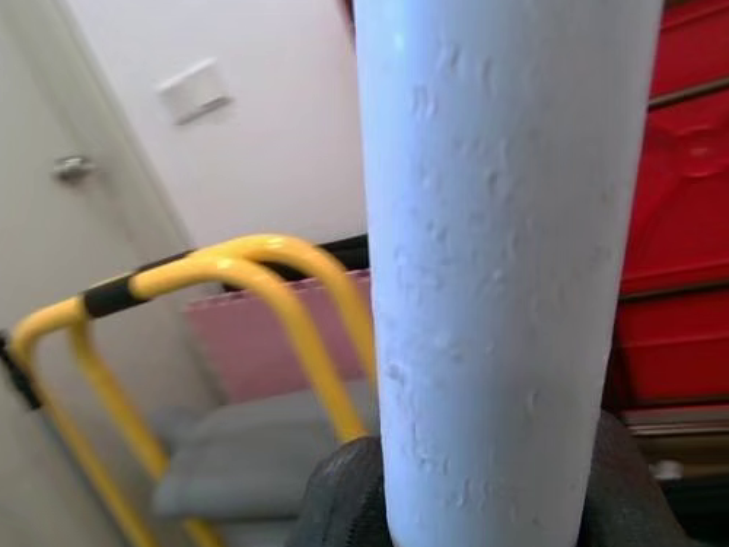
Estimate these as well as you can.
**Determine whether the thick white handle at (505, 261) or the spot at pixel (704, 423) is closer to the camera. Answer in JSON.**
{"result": "thick white handle at (505, 261)"}

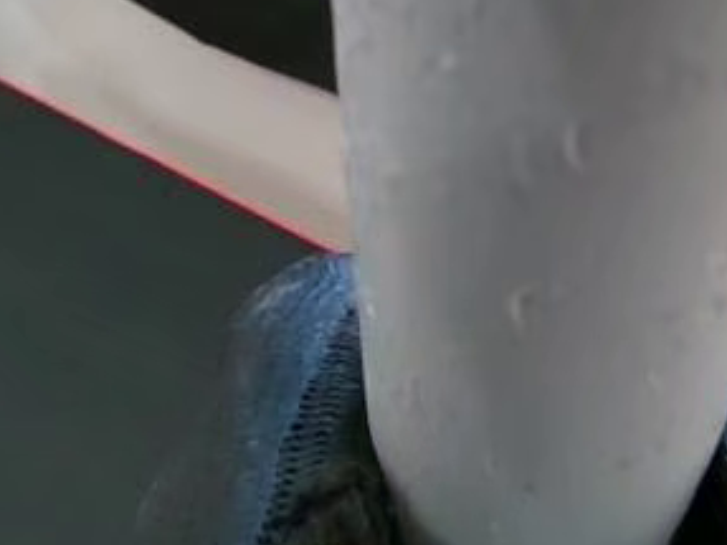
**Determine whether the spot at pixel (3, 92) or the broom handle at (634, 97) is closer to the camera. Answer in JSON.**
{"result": "broom handle at (634, 97)"}

